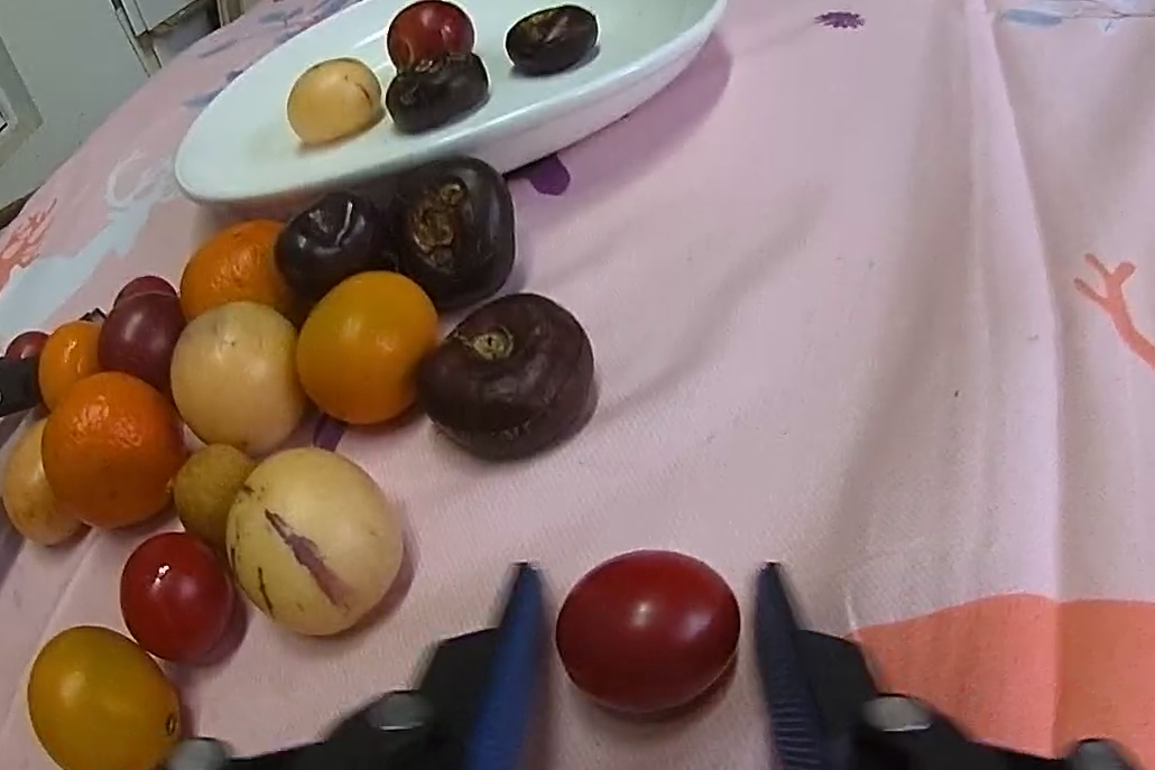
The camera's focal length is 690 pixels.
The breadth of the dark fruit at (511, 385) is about 3.9cm.
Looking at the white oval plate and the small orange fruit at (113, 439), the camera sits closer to the small orange fruit.
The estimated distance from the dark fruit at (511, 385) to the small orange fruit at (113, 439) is 11.2cm.
